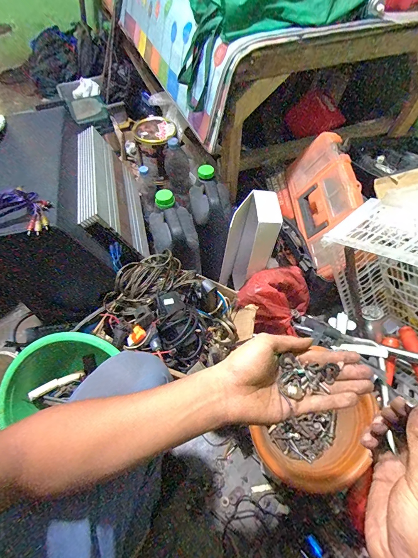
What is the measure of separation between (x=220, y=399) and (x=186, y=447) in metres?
0.514

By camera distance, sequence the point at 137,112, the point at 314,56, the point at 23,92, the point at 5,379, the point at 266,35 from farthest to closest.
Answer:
the point at 23,92 → the point at 137,112 → the point at 314,56 → the point at 266,35 → the point at 5,379

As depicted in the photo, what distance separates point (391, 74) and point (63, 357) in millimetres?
1148

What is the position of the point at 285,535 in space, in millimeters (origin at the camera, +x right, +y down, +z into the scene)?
(161, 536, 618)

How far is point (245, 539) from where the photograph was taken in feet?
2.047

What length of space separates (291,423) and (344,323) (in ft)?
0.931

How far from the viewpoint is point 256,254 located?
0.774 metres

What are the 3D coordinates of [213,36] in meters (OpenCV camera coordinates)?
(0.009, -0.564, 0.690)

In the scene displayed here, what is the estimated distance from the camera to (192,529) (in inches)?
24.81

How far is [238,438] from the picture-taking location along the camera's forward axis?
0.724 meters

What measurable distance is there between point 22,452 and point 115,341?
1.045ft

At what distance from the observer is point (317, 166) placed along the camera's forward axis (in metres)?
0.848

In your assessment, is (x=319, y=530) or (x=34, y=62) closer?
(x=319, y=530)

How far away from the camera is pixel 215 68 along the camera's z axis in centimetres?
70.5

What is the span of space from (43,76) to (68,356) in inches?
70.60

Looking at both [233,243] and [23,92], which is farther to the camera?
[23,92]

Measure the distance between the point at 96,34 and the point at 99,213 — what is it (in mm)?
1862

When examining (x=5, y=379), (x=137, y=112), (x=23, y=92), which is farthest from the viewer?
(x=23, y=92)

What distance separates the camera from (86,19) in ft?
6.207

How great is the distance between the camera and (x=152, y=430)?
0.306m

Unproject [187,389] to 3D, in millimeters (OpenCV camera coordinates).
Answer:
(-23, 118, 319)

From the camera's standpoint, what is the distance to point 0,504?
0.280 meters
